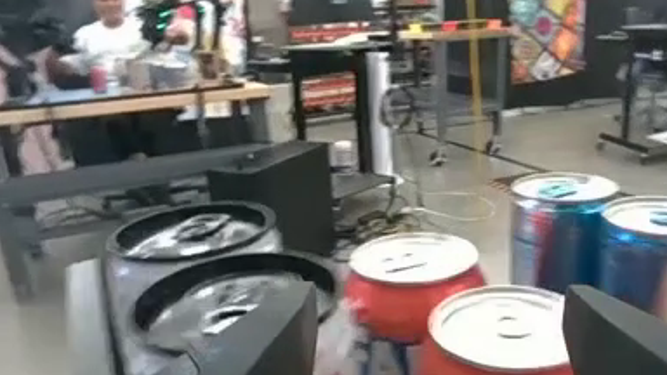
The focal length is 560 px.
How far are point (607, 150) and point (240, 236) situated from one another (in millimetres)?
4524

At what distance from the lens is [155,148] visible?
2990mm

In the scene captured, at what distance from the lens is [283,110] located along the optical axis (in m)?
3.566

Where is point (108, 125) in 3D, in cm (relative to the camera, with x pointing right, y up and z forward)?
(-109.8, 30.0, 290.5)

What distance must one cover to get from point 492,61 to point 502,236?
2084 millimetres

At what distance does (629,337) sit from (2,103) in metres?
2.976

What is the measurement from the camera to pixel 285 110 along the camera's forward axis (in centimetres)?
355.5

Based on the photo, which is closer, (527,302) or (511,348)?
(511,348)

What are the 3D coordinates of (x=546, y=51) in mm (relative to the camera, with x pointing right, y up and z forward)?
(2102, 1345, 5412)

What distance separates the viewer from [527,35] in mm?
5389

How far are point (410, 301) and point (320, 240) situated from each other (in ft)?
8.331

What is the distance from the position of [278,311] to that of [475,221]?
3.083 metres

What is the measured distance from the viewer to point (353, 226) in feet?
10.262

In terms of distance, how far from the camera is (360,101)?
3482 millimetres

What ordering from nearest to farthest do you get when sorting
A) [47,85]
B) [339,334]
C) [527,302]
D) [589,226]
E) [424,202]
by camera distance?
[339,334]
[527,302]
[589,226]
[47,85]
[424,202]

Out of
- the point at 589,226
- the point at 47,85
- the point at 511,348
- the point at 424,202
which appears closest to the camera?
the point at 511,348

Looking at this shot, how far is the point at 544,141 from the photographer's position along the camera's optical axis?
4551 millimetres

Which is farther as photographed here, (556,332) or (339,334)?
(556,332)

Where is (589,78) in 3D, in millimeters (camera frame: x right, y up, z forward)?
(2545, 1079, 5390)

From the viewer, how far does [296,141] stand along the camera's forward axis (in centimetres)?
282.9

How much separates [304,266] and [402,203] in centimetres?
326.2

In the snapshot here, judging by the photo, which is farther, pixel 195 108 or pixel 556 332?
pixel 195 108

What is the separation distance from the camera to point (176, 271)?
6.43 inches
